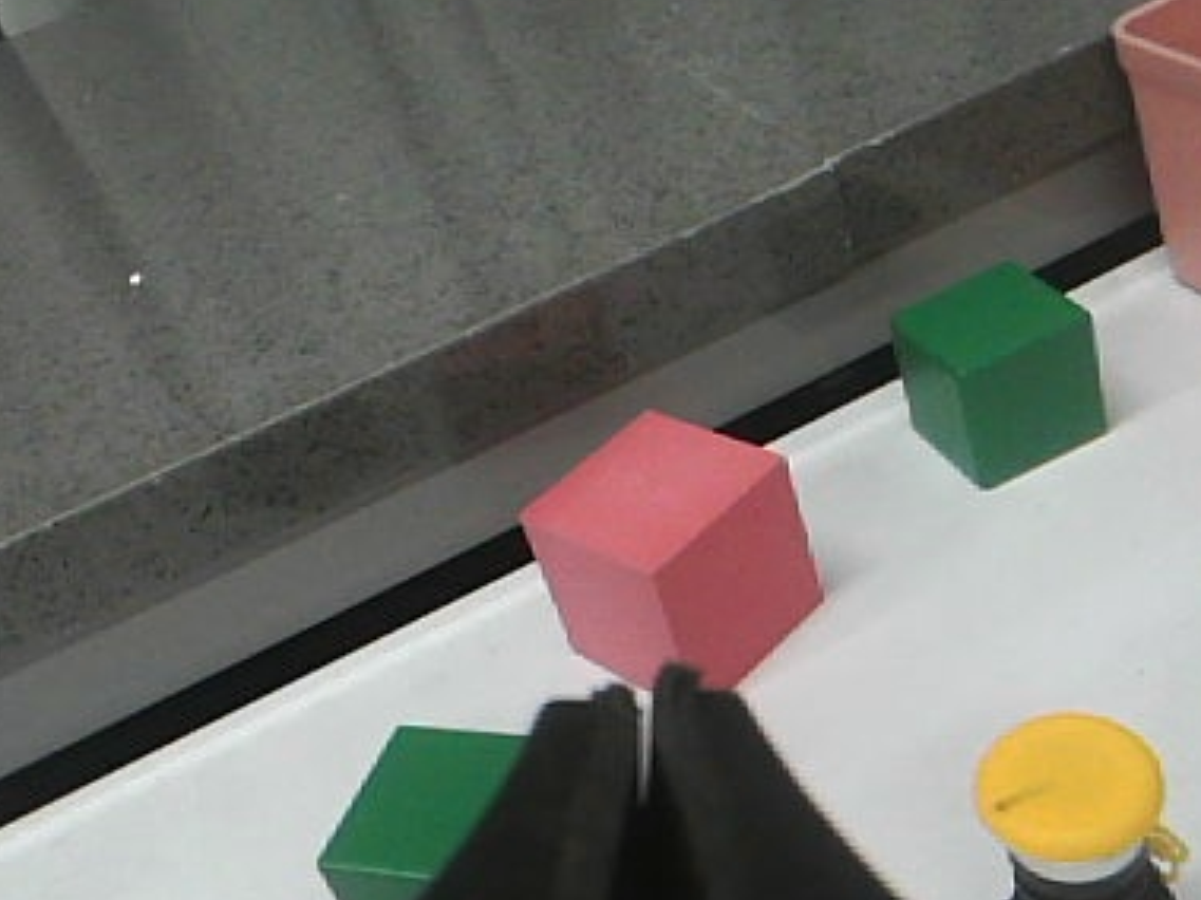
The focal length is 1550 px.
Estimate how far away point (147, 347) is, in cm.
55.9
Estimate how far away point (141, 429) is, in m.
0.507
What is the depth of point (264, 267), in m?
0.588
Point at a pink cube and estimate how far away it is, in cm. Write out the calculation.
Position in the image: (670, 546)
Opposite edges: (597, 453), (761, 655)
Size in pixels = sqrt((761 - 597)^2 + (655 - 453)^2) = 260 px
Physical size ≈ 8.0 cm
Depth = focal length * physical size / size in pixels = 1550 * 8.0 / 260 = 47.7 cm
